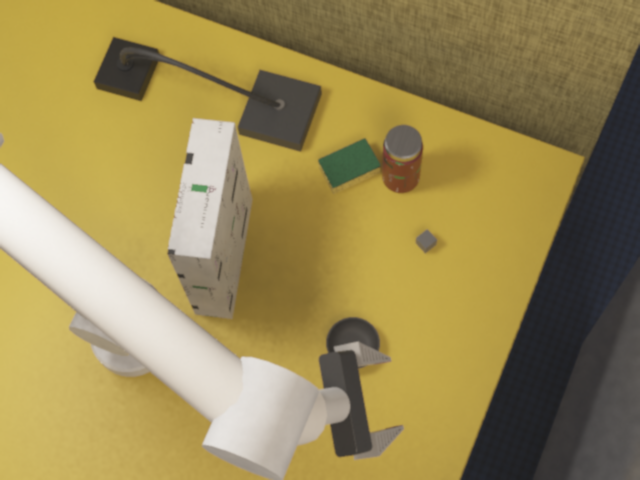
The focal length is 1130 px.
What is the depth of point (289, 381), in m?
1.17
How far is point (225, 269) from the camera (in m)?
1.64
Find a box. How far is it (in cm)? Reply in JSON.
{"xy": [211, 219], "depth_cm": 152.8}
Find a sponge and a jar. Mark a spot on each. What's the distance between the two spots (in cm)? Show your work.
Sponge: at (349, 165), depth ≈ 181.7 cm
Jar: at (402, 158), depth ≈ 170.5 cm
Offset across the image ≈ 7.7 cm
Depth offset = 181.7 - 170.5 = 11.2 cm
Straight-line distance = sqrt(offset across the image^2 + depth offset^2) = sqrt(7.7^2 + 11.2^2) = 13.6 cm
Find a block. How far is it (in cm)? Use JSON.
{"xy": [426, 241], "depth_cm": 177.1}
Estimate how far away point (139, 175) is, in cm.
185.6
